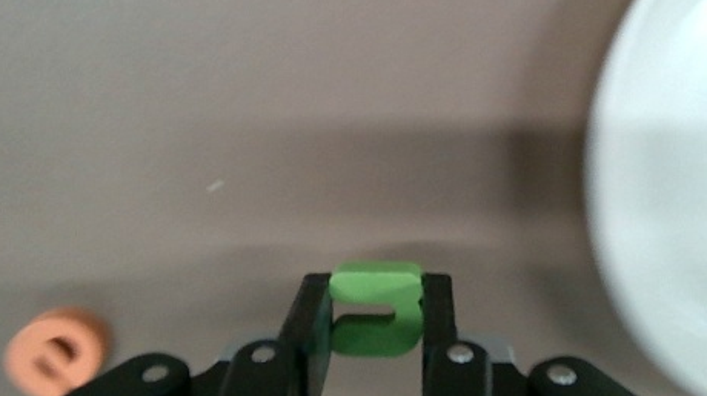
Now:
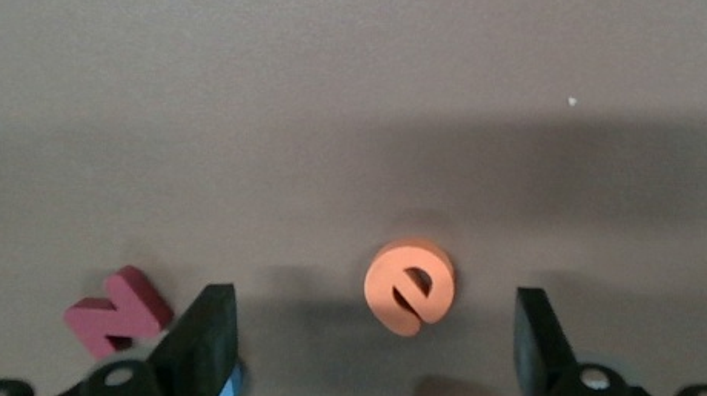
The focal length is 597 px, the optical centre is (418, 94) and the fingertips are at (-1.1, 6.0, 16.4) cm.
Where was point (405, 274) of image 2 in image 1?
[49, 345]
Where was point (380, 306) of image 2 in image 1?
[19, 376]
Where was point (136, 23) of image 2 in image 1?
out of view
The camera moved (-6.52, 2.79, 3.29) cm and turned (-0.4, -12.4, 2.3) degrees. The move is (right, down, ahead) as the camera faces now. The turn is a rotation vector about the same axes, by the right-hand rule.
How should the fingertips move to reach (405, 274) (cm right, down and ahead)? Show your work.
In image 1: (49, 345)
Lens distortion: small
Without the rotation = (49, 345) rotated by (0.4, 12.4, -2.3) degrees = (218, 327)
Parallax in x = 218 - 405 = -187 px
Pixels from centre = 218 - 418 = -200 px
Depth = (focal length · move right - pixels from centre · move ahead) / parallax = (597 · (-6.52) - (-200) · 3.29) / (-187) = (-3892.44 - (-658)) / (-187) = -3234.44 / (-187) = 17.3 cm
Right of the camera = (x - centre x) · depth / focal length = (405 - 418) · 17.3 / 597 = -0.4 cm
Down from the camera = (y - centre y) · depth / focal length = (274 - 94) · 17.3 / 597 = 5.2 cm
From the fingertips = (right, down, depth) - fingertips = (-0.4, 5.2, 17.3) - (-1.1, 6.0, 16.4) = (0.7, -0.8, 0.9) cm
Between the fingers? maybe
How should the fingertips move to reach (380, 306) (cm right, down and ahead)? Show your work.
In image 1: (19, 376)
Lens distortion: small
Without the rotation = (19, 376) rotated by (0.4, 12.4, -2.3) degrees = (195, 353)
Parallax in x = 195 - 380 = -185 px
Pixels from centre = 195 - 418 = -223 px
Depth = (focal length · move right - pixels from centre · move ahead) / parallax = (597 · (-6.52) - (-223) · 3.29) / (-185) = (-3892.44 - (-733.67)) / (-185) = -3158.77 / (-185) = 17.1 cm
Right of the camera = (x - centre x) · depth / focal length = (380 - 418) · 17.1 / 597 = -1.1 cm
Down from the camera = (y - centre y) · depth / focal length = (306 - 94) · 17.1 / 597 = 6.1 cm
From the fingertips = (right, down, depth) - fingertips = (-1.1, 6.1, 17.1) - (-1.1, 6.0, 16.4) = (0.0, 0.1, 0.7) cm
Between the fingers? maybe
